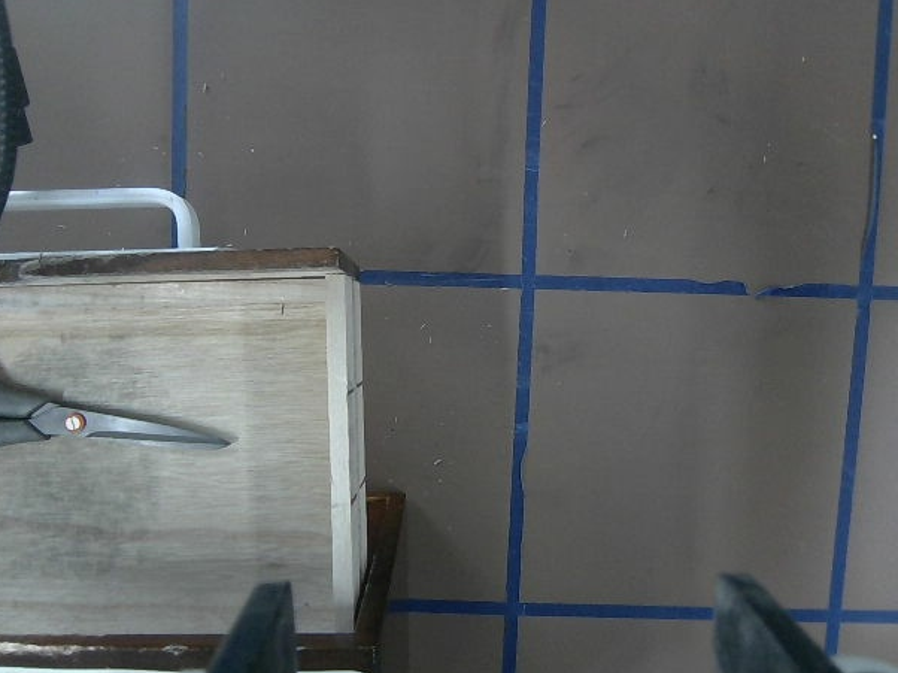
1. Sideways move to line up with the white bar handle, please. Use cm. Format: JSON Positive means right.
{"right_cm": -20.4}
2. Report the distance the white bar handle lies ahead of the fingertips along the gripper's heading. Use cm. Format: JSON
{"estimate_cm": 18.2}
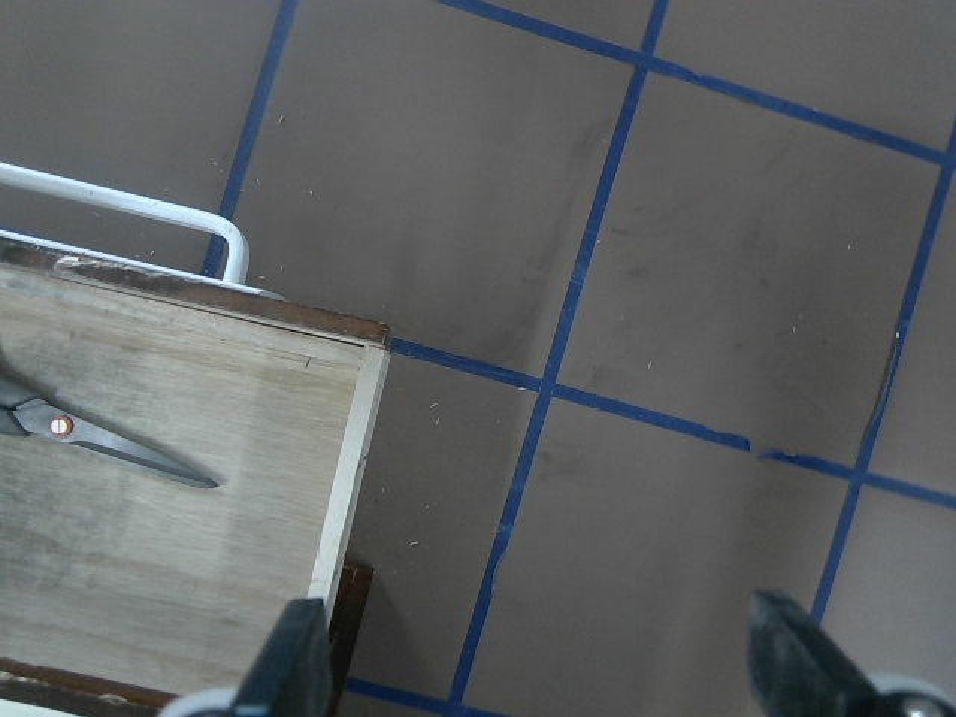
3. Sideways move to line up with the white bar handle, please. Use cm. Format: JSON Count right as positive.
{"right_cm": -22.0}
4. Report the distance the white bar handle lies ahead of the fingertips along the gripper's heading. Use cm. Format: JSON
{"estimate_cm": 16.9}
